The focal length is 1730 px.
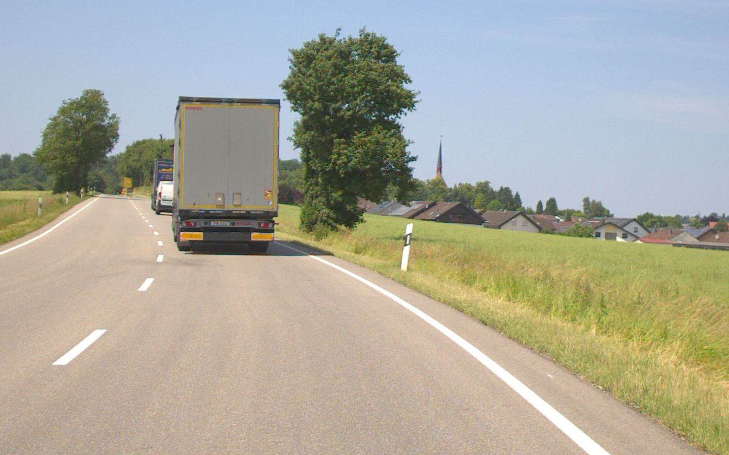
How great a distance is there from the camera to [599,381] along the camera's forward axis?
47.5 ft

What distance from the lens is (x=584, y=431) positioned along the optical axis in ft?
37.3

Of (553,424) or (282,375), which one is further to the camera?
(282,375)

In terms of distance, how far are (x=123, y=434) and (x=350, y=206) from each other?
67.9 m

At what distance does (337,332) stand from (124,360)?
12.3 ft

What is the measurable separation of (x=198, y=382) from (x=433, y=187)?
65751 mm

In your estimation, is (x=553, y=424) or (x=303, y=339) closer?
(x=553, y=424)

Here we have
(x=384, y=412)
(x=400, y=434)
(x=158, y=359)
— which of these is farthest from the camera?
(x=158, y=359)

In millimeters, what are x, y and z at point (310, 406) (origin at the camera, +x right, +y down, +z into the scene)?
(-397, 1295, 12585)

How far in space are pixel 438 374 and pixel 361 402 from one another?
227 centimetres

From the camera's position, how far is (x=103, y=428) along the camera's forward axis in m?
11.4

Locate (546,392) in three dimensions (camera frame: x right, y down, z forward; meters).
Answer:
(1.42, 1.29, 13.56)

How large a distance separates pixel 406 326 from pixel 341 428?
8.75 meters

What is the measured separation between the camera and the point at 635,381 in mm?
14037

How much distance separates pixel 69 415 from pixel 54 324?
818 cm

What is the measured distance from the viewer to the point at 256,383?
46.5 feet

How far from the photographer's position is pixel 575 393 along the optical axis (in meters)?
13.6

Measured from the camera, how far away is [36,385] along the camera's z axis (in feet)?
45.2

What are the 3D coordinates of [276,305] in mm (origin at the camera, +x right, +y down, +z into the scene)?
(-1227, 1076, 24004)

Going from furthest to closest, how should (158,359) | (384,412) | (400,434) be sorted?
(158,359) > (384,412) > (400,434)

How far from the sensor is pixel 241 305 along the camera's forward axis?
2380 centimetres

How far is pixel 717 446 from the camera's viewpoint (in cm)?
1049

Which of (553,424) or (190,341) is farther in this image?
(190,341)
